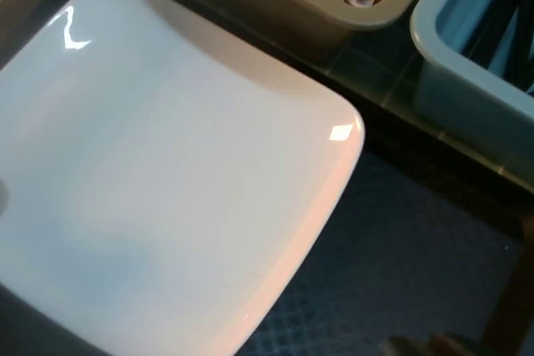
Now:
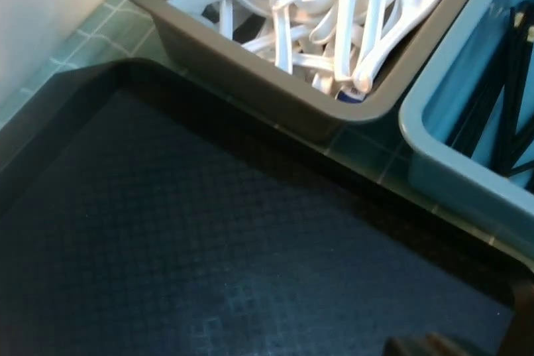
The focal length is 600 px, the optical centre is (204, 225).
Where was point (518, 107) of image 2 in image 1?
[532, 31]
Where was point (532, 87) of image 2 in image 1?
out of view
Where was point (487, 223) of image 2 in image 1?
[495, 152]
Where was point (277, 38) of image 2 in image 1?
out of view
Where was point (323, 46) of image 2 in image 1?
out of view
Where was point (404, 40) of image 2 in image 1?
out of view
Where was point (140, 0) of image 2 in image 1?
out of view
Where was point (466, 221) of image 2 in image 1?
[474, 149]
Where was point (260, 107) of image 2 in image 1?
[254, 20]
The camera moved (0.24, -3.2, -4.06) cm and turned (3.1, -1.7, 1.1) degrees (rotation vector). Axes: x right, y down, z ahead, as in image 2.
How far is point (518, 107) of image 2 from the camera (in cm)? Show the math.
In image 1: (532, 31)
Lens distortion: small
Without the rotation = (532, 31) rotated by (-3.1, 1.7, -1.1) degrees = (546, 57)
Shift in y = 57 - 107 = -50 px
Pixels from centre = 57 - 225 = -168 px
Depth = (focal length · move down - pixels from centre · move ahead) / shift = (600 · (-3.2) - (-168) · (-4.06)) / (-50) = (-1920 - 682.08) / (-50) = -2602.08 / (-50) = 52.0 cm
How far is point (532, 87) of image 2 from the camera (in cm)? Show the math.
In image 1: out of view, so can't triangulate
Depth ≈ 54.0 cm
